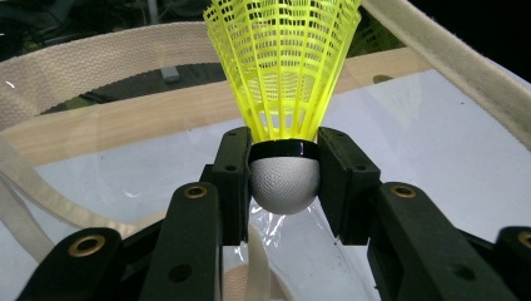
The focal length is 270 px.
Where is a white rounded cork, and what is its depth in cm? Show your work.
Location: (284, 183)
Endpoints: (283, 156), (286, 214)
Size in the image = √((286 − 283)² + (214 − 156)²) = 58 px
Actual size ≈ 2.1 cm
Distance = focal length × actual size ÷ size in the image = 270 × 2.1 ÷ 58 = 9.8 cm
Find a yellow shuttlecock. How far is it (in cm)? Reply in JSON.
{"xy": [284, 69], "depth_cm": 8.9}
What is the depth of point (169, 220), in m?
0.06
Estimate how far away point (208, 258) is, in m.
0.05
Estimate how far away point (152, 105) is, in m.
0.35
